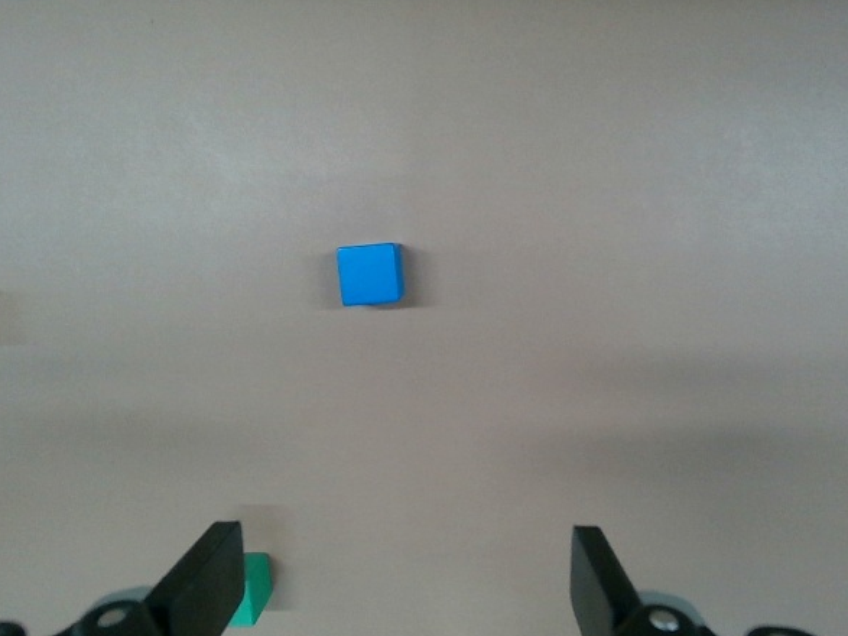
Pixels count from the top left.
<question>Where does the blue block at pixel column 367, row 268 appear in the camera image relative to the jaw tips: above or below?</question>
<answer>Above.</answer>
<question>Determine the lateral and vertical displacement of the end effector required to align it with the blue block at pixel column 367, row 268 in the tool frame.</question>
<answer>Left by 0.056 m and up by 0.081 m.</answer>
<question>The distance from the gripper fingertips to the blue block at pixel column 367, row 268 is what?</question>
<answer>About 0.336 m.</answer>
